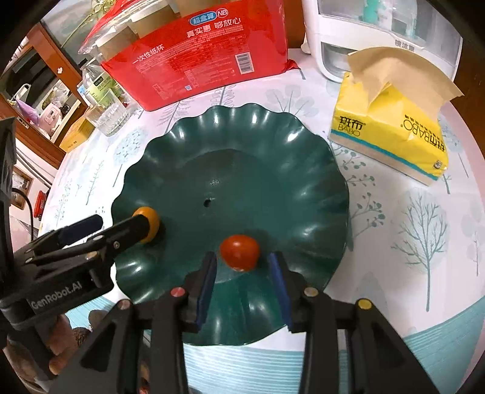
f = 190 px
**The green scalloped plate @ (246, 170) needs to end up where the cherry tomato @ (239, 251) is; how far left/right, up/down and forward/back should it go by the camera's axes?**
6 mm to the left; 68 mm down; 49 mm back.

**Measured from the camera, is the red package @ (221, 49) farther or closer than the cherry tomato @ (239, 251)?**
Farther.

**In the displayed image, does the green scalloped plate @ (246, 170) lie down or up relative to the red package?**
Down.

